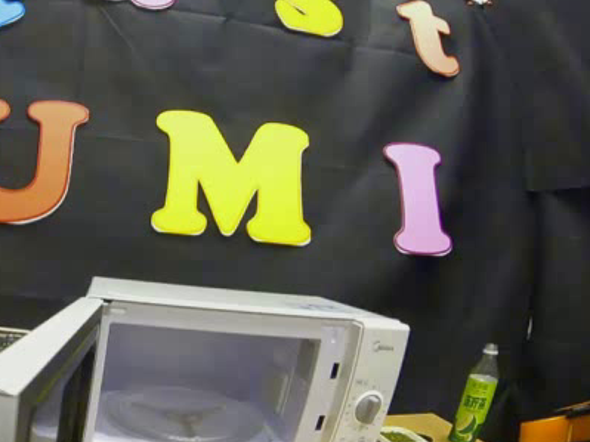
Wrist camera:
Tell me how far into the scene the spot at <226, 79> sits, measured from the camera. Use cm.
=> ~99.9 cm
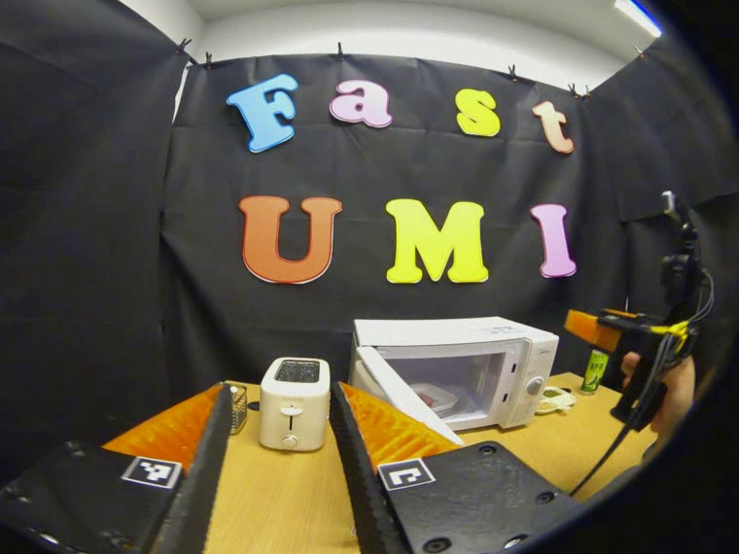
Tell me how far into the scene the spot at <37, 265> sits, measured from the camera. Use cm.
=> ~37.6 cm
